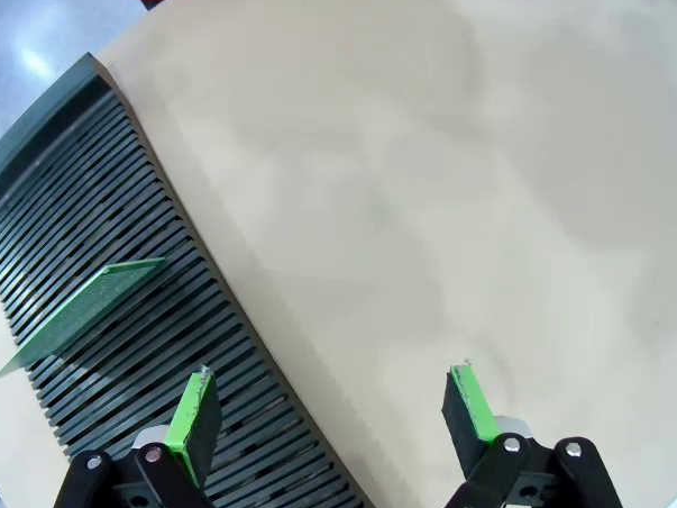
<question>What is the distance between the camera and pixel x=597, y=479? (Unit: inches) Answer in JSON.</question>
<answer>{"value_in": 2.9}</answer>
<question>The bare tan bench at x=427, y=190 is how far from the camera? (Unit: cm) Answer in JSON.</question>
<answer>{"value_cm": 25.4}</answer>
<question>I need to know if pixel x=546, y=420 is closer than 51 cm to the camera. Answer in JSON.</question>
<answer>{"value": true}</answer>
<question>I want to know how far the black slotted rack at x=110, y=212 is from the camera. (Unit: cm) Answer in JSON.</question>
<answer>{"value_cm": 24.5}</answer>
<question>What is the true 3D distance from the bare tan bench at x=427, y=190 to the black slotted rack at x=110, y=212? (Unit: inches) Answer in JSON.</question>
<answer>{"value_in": 8.3}</answer>
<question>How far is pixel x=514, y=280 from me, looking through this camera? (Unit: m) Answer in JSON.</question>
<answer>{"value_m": 0.241}</answer>
